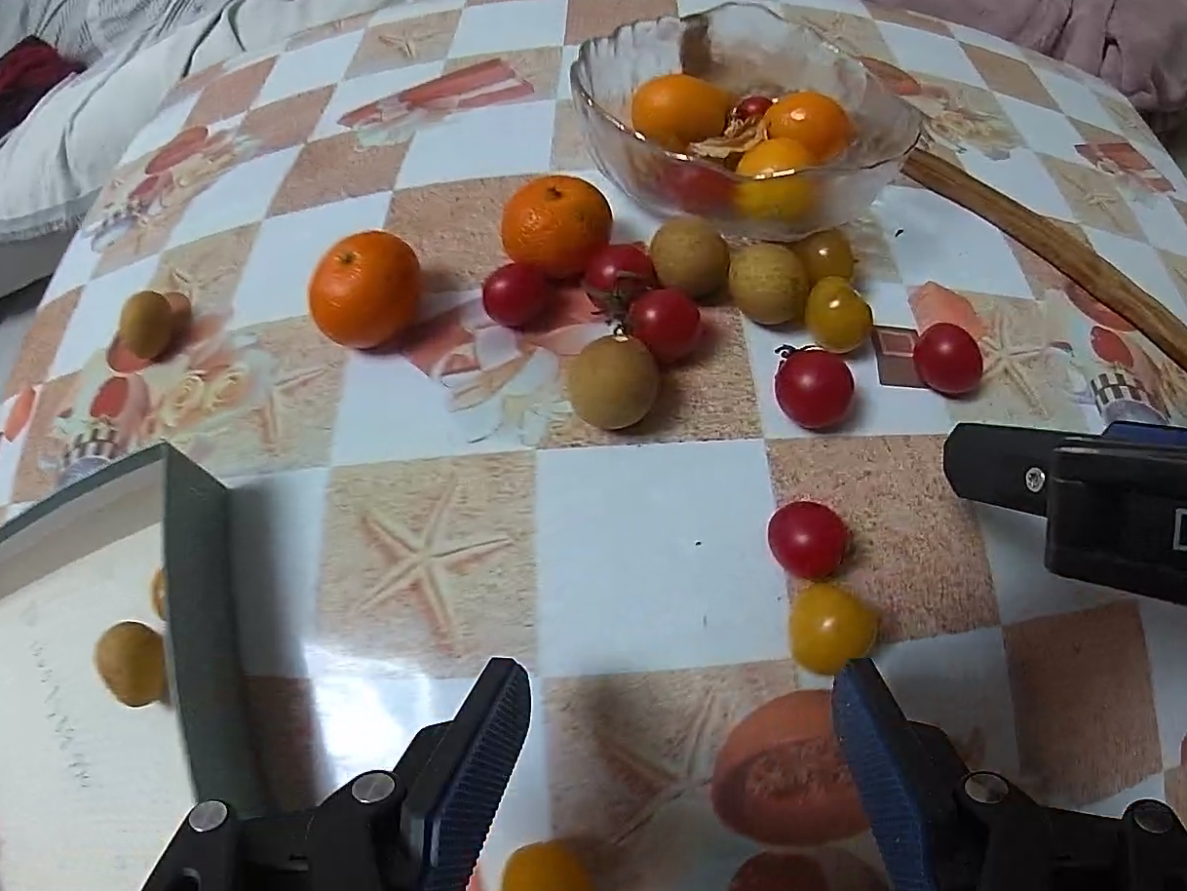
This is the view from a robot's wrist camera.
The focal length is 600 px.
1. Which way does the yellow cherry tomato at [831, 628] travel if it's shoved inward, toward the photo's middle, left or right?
left
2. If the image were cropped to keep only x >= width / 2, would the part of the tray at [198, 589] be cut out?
yes
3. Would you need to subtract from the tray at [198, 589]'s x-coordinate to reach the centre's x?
no
